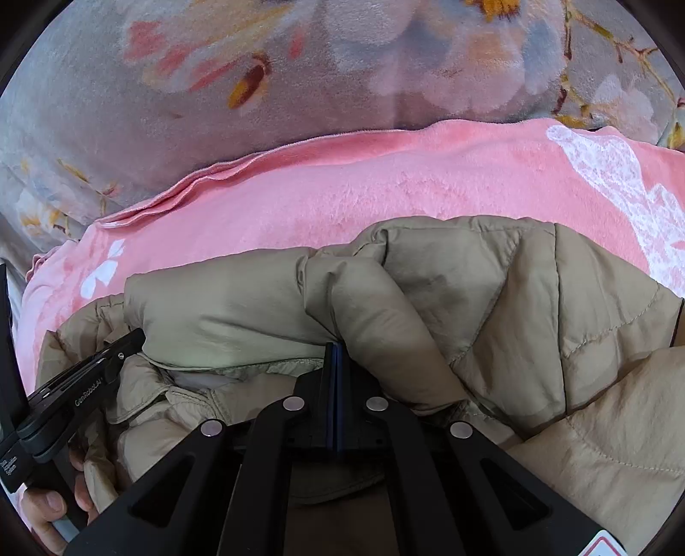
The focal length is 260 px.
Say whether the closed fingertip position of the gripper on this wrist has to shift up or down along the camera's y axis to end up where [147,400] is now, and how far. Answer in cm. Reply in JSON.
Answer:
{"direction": "down", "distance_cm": 3.3}

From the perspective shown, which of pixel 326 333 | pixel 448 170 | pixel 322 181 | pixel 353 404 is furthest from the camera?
pixel 322 181

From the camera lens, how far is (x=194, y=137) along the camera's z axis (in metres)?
0.19

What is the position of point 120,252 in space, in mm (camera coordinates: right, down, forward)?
(-292, -44, 254)

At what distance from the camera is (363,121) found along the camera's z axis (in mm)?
194

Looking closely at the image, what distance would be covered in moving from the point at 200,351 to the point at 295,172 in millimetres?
158

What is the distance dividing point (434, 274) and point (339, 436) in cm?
6.4

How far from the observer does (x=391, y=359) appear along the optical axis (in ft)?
0.27

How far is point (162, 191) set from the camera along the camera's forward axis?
257 millimetres

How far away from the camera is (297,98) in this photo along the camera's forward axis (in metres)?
0.17

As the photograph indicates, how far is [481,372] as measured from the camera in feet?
0.27

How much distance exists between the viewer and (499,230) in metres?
0.09

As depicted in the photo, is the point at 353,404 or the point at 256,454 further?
the point at 353,404

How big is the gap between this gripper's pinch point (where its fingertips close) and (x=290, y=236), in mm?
81

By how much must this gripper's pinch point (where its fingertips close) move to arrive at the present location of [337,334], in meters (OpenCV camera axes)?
(-0.004, -0.018, -0.027)

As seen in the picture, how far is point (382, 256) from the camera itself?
0.335ft

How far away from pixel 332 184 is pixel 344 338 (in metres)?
0.12

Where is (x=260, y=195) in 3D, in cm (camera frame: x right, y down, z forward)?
(-6.8, -7.4, 20.1)

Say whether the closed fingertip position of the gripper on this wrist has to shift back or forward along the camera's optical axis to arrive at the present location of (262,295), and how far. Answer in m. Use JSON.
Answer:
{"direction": "back", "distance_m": 0.021}

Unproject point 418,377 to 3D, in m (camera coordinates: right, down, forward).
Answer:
(0.024, 0.029, 0.081)

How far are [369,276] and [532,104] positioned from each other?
0.26 m

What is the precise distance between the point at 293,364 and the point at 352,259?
0.05 metres

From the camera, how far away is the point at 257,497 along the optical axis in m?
0.04

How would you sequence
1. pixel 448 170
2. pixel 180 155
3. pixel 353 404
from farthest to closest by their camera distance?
pixel 180 155, pixel 448 170, pixel 353 404

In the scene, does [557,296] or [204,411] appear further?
[204,411]

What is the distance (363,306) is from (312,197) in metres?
0.11

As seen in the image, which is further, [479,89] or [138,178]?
[138,178]
